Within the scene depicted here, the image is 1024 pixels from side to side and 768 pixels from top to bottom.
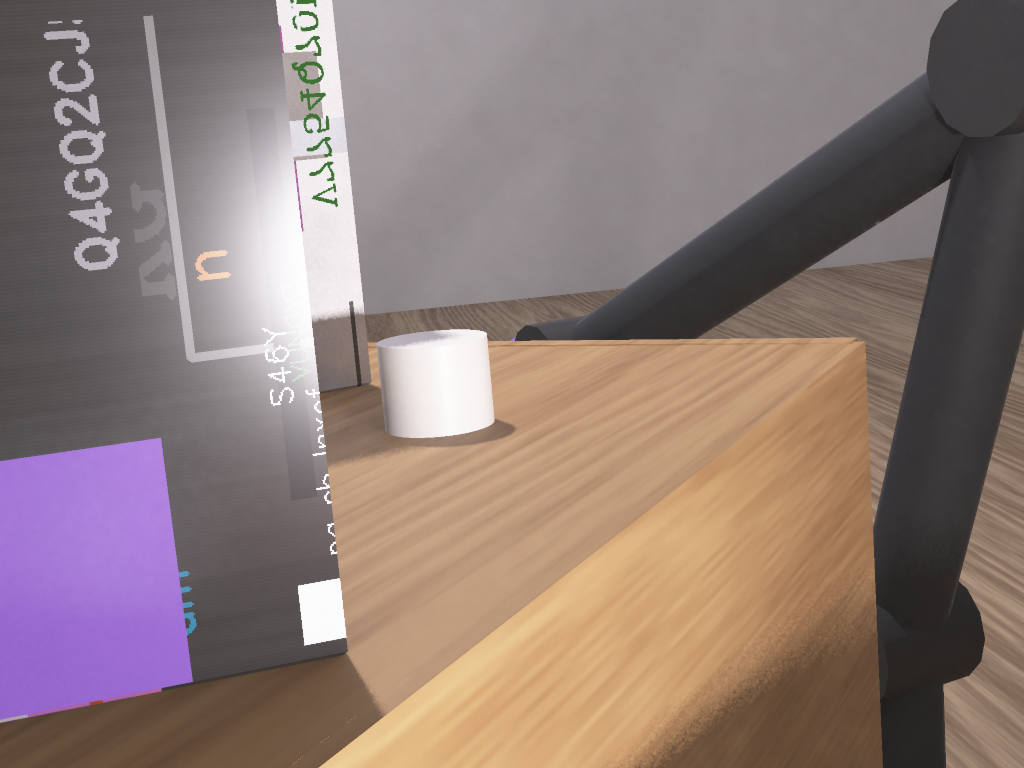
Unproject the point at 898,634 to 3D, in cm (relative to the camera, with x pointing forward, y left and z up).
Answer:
(70.7, -18.7, -12.1)

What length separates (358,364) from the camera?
45.6cm

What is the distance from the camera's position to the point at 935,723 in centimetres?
73.2

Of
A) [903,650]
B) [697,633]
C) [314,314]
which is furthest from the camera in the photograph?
[903,650]

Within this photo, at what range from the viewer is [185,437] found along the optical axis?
0.211 m

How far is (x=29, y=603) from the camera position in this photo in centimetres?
20.8

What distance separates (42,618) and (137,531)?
1.8cm

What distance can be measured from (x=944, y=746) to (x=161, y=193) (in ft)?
2.092

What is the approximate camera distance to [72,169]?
0.660ft

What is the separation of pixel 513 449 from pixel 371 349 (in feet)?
0.617

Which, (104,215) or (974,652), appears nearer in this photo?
(104,215)

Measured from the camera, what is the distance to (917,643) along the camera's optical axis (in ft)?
2.331

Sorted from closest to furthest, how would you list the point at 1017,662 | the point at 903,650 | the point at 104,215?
1. the point at 104,215
2. the point at 903,650
3. the point at 1017,662

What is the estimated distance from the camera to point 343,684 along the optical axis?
0.699ft

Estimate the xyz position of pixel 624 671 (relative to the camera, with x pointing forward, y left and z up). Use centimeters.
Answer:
(27.9, -2.1, -5.5)

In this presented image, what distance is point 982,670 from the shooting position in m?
0.998

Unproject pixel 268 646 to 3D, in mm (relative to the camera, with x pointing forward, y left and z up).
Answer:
(220, 37, -39)

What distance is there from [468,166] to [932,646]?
2.534 metres

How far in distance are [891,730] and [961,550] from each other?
10.1 centimetres

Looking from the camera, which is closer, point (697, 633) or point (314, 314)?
point (697, 633)

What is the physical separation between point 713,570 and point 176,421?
0.154m

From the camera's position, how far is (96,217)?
0.666 feet

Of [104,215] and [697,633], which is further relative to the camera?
[697,633]
